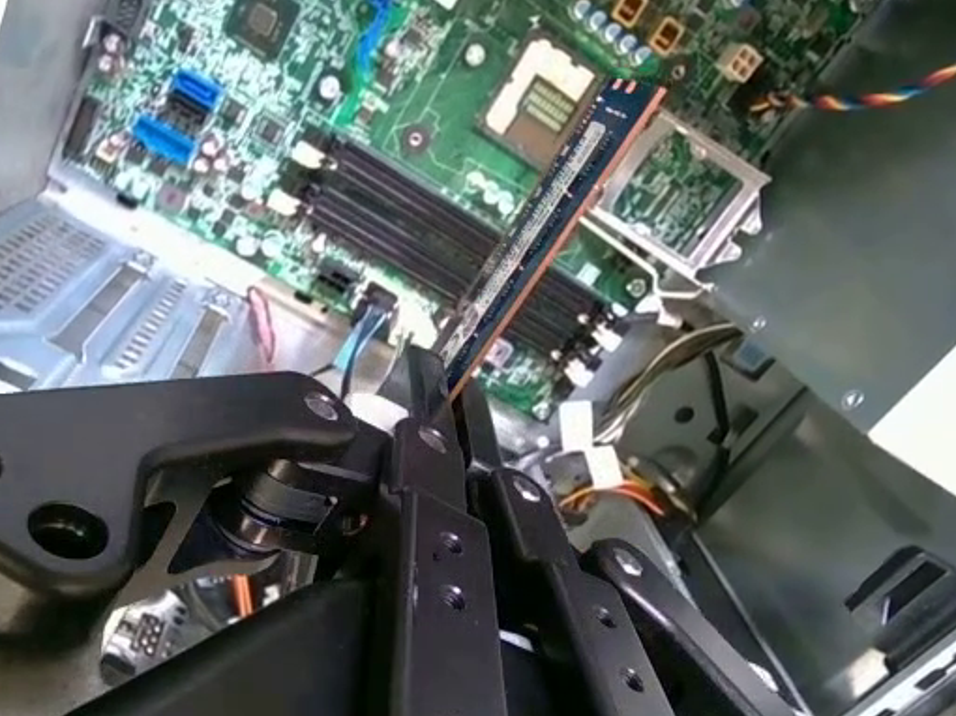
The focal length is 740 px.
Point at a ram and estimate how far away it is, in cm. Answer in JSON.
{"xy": [552, 216], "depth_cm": 13.7}
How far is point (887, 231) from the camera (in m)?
0.237
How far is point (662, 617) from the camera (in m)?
0.104
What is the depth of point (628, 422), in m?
0.378
